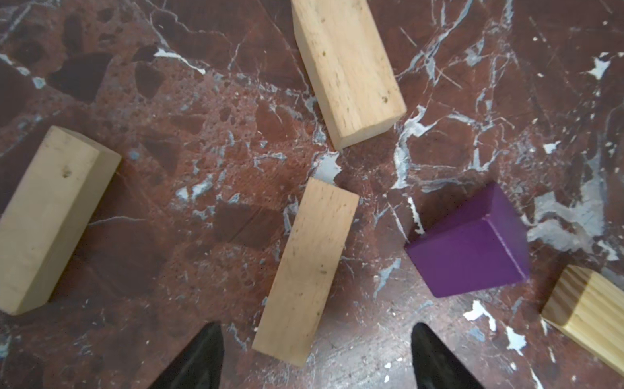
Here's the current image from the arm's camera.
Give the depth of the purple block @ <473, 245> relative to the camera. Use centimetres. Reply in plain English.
The camera is separated from the purple block @ <473, 245> by 11.2cm.
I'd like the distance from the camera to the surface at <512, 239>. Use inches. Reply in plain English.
The distance between the lens and the surface at <512, 239> is 4.3in.
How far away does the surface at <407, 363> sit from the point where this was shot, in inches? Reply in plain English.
The surface at <407, 363> sits 5.3in from the camera.
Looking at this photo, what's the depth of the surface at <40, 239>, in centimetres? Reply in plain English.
The range from the camera to the surface at <40, 239> is 12.2cm.
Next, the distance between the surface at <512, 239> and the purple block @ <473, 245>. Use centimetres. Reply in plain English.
The vector from the surface at <512, 239> to the purple block @ <473, 245> has a length of 1.6cm.
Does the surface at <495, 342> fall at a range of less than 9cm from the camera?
nope
